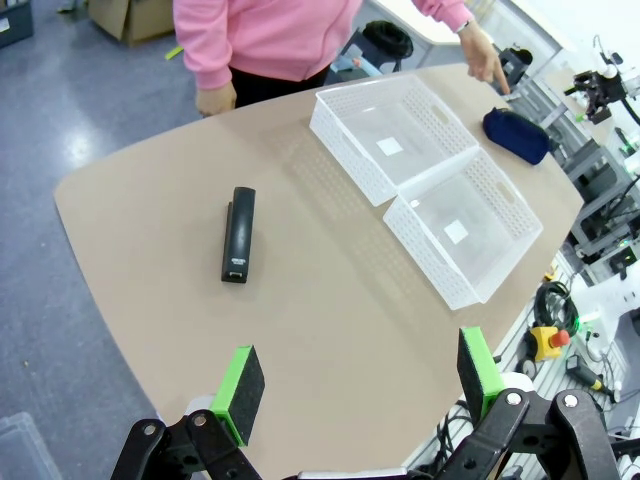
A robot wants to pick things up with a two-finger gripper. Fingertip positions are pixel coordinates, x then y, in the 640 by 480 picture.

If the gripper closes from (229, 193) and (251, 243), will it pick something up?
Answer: No

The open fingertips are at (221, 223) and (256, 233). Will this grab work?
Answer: Yes

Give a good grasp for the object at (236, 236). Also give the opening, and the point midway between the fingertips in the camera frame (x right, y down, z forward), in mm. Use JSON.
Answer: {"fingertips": [[217, 234], [256, 239]], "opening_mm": 51, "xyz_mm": [-108, -11, 457]}

